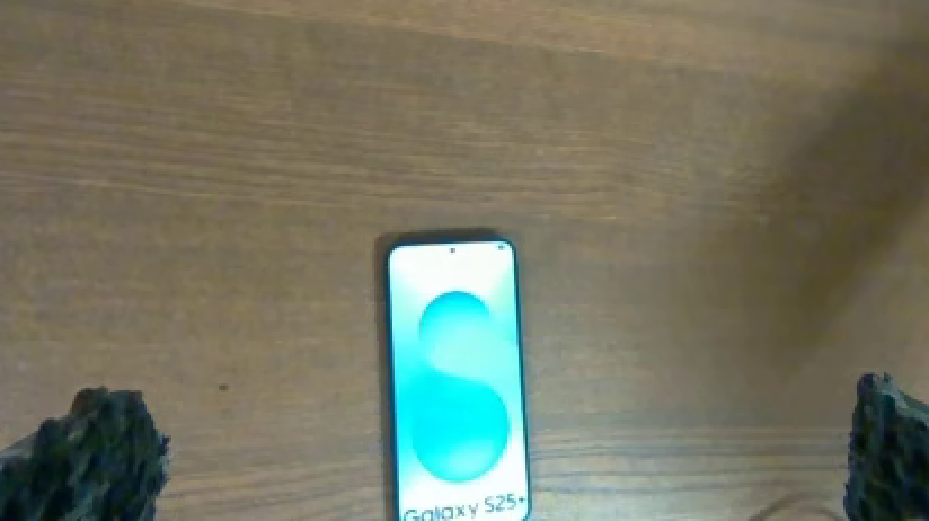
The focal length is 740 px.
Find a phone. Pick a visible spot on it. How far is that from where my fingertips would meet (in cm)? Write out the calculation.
Where the fingertips would meet: pixel (501, 430), depth ≈ 9.5 cm
Phone: pixel (454, 307), depth ≈ 40.9 cm
Forward = object depth - fingertip depth = 40.9 - 9.5 = 31.4 cm
Right of the fingertips ≈ -2.9 cm
Down from the fingertips ≈ 4.2 cm
Straight-line distance = sqrt(forward^2 + right^2 + down^2) = sqrt(31.4^2 + (-2.9)^2 + 4.2^2) = 31.8 cm
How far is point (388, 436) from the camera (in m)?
0.395
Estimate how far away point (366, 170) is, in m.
0.412
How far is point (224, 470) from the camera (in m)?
0.366
